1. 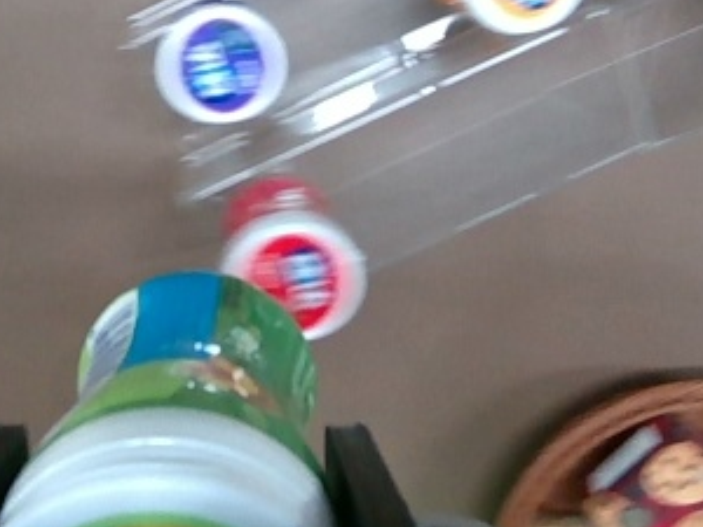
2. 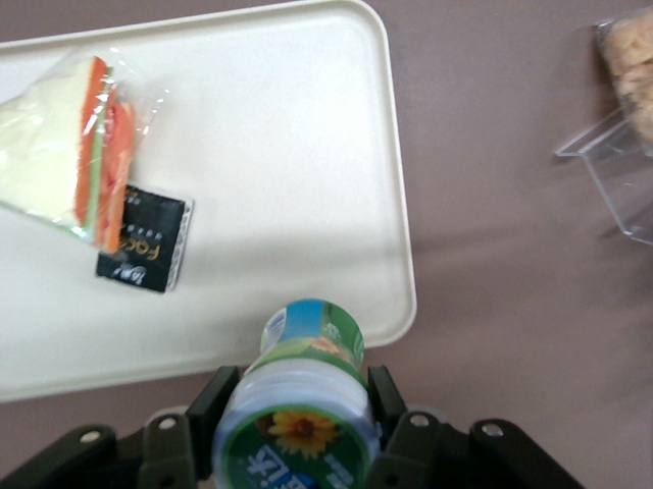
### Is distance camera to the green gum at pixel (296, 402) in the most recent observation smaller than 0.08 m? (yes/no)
no

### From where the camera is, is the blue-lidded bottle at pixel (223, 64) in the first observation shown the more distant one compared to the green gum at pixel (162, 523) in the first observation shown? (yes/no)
yes

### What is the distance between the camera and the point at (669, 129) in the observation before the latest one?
0.638 m

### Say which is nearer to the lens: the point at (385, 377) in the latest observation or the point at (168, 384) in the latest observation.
the point at (385, 377) in the latest observation

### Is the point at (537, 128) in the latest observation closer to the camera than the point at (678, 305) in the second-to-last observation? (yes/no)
yes

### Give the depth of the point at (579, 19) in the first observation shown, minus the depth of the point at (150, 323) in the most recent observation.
0.276 m

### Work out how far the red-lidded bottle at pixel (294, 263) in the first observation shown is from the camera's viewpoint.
0.383 m

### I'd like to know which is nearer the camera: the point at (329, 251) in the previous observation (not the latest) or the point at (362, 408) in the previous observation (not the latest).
the point at (329, 251) in the previous observation (not the latest)

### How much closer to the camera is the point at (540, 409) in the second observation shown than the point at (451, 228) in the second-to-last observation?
0.280 m

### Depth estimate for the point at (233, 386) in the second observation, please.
0.139 m

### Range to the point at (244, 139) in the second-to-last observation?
0.592 m

